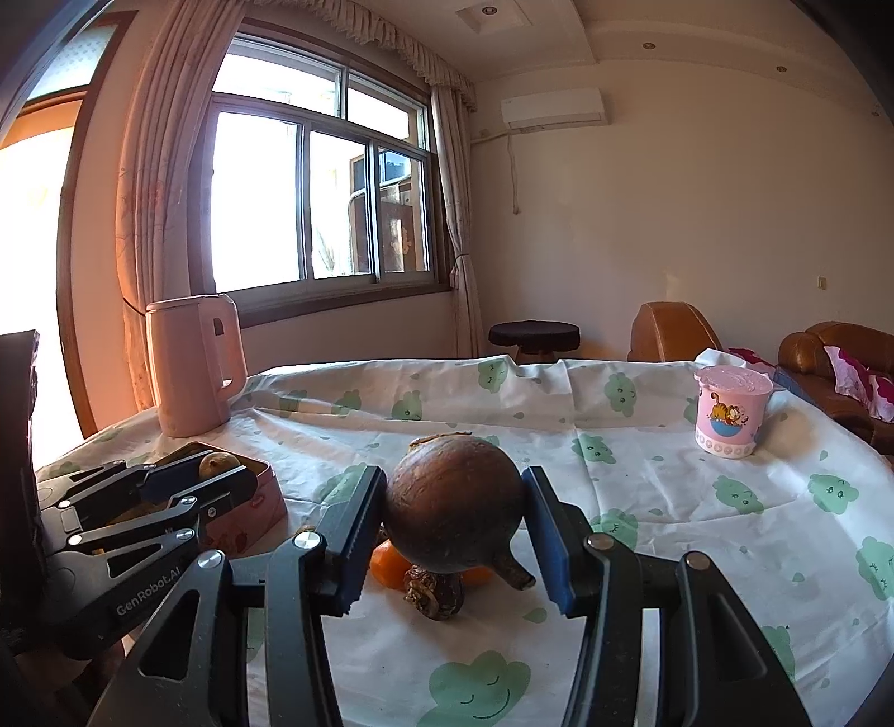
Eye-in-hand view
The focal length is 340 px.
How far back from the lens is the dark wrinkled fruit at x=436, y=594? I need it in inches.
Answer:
around 6.2 in
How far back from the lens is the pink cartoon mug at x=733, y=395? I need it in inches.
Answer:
around 10.5 in
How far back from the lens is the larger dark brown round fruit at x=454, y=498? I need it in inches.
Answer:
around 3.8 in
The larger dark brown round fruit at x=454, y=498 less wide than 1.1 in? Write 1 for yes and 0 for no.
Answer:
0
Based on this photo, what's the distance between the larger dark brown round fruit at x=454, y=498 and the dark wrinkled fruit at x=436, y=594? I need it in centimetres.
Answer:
around 10.0 cm
